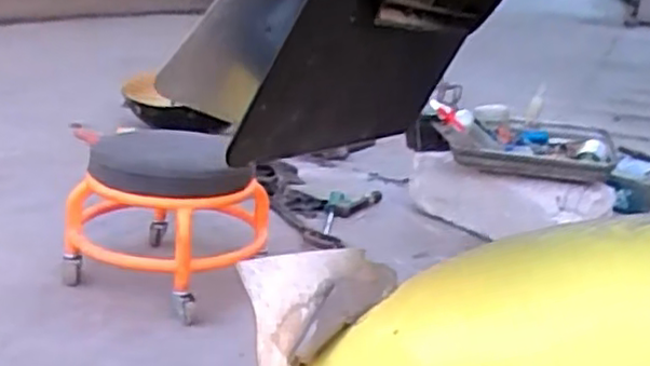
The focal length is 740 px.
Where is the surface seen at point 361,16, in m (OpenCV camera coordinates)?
(0.012, -0.055, 0.244)

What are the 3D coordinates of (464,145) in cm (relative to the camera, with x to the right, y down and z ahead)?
(31.4, -8.5, 165.4)

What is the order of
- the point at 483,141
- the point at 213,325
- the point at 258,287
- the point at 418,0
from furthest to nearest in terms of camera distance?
the point at 483,141 → the point at 213,325 → the point at 258,287 → the point at 418,0

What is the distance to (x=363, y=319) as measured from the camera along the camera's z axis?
0.304m

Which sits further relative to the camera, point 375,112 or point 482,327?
point 375,112

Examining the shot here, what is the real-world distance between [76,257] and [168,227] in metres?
0.225

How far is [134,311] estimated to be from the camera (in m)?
1.250

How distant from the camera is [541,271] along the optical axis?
0.880 ft

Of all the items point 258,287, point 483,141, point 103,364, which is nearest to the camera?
point 258,287

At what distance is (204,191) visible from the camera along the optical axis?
1.245 meters

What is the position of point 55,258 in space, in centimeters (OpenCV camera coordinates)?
(-48.4, 13.5, 134.9)

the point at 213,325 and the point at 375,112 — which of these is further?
the point at 213,325

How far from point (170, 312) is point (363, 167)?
44.37 inches

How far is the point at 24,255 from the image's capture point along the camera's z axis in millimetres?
1396

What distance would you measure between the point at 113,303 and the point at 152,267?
143 mm

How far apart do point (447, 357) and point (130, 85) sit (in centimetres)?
233.6

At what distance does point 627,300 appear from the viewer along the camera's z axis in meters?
0.250

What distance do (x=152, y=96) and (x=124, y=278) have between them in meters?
1.117

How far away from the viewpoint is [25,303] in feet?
4.281

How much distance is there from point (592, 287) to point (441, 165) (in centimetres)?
156.5

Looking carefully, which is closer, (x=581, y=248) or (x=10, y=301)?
(x=581, y=248)

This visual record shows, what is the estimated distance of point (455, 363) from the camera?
0.271 m

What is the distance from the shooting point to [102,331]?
1.208 m
